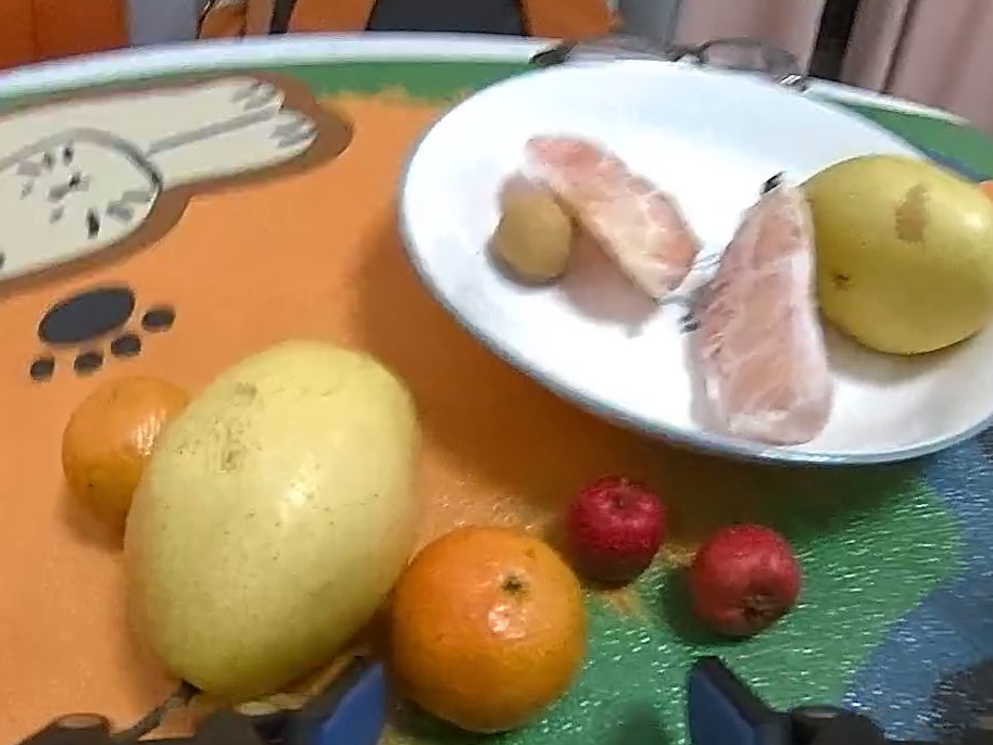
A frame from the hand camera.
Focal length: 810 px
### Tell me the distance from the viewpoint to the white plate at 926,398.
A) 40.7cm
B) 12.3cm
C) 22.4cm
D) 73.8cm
C) 22.4cm

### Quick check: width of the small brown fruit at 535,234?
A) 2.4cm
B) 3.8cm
A) 2.4cm

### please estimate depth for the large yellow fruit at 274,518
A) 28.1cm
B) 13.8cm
B) 13.8cm

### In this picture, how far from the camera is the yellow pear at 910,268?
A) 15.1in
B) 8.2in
B) 8.2in

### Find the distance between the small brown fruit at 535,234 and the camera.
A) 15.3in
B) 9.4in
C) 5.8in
B) 9.4in

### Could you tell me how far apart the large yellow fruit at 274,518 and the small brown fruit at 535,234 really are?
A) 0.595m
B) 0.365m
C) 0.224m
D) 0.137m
D) 0.137m

